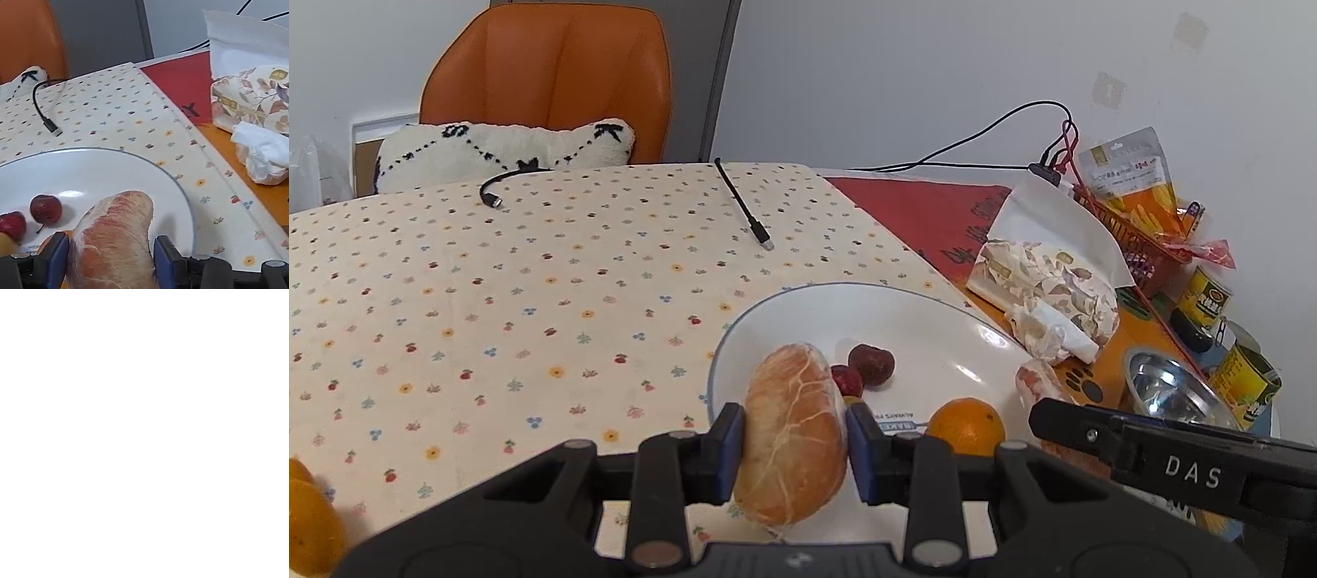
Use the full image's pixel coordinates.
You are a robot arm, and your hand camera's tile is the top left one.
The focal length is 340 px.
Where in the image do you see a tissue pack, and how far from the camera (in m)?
[283, 104], 0.272 m

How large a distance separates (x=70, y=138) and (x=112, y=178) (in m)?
0.140

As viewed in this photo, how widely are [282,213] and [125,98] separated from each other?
27.6 centimetres

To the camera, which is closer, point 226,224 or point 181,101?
point 226,224

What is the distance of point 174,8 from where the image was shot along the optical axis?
1.424m

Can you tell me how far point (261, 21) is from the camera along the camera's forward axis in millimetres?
261

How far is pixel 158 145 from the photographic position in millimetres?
338

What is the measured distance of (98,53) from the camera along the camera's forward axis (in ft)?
5.886

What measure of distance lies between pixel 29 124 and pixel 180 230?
11.98 inches

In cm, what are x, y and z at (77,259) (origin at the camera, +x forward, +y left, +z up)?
(11.2, 2.2, -3.9)

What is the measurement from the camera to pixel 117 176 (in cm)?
26.0

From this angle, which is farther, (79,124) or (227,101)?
(79,124)

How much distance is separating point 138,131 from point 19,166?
0.450ft

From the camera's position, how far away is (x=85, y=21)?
1693mm

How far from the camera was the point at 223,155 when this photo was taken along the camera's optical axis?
313 mm

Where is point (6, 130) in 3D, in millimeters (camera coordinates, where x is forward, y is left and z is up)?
(438, 186, 20)

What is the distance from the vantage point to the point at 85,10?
166.5 centimetres

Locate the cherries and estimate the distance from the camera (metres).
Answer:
[46, 208], 0.245 metres

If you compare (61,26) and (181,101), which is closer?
(181,101)
